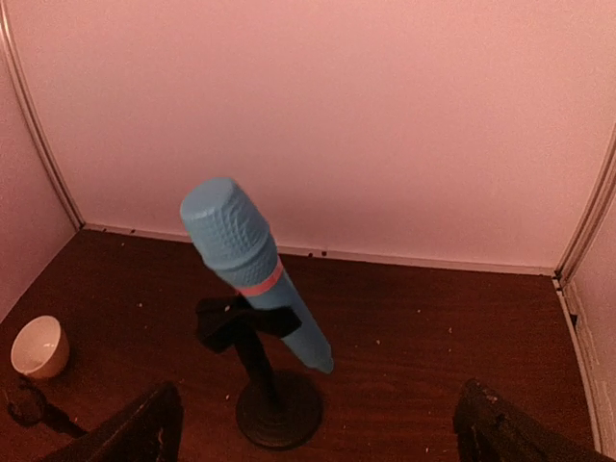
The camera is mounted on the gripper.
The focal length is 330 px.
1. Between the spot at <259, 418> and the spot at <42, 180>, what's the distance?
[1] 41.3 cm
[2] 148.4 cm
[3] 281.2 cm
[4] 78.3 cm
[4]
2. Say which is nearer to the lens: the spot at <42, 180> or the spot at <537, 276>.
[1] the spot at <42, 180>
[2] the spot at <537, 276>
[2]
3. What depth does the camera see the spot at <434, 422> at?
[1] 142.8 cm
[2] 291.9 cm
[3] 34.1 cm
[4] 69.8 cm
[3]
